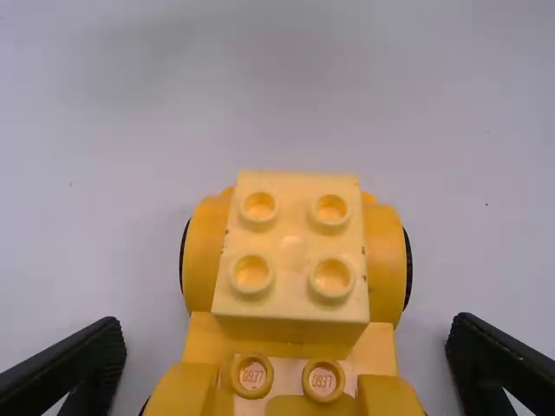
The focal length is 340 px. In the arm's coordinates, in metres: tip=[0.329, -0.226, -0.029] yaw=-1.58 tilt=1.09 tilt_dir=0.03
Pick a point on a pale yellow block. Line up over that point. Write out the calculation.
Pale yellow block: pixel (290, 247)
Going straight down, the gripper lands at: (286, 334)
Offset right in the image ≈ 0.003 m
Offset up in the image ≈ 0.010 m
Image right, in the arm's axes = (cos(yaw), sin(yaw)) = (cos(-1.58), sin(-1.58)) = (-0.009, -1.000)
Image up, in the arm's axes = (-sin(yaw), cos(yaw)) = (1.000, -0.009)
Move = offset right * image right + offset up * image up = 0.003 * (-0.009, -1.000) + 0.010 * (1.000, -0.009) = (0.010, -0.003) m
Target = tip + move = (0.329, -0.226) + (0.010, -0.003) = (0.339, -0.229) m
Distance to move = sqrt(0.010^2 + (-0.003)^2) = 0.010 m
Lined up before moving (within 0.02 m)? 0.010 < 0.02, so yes
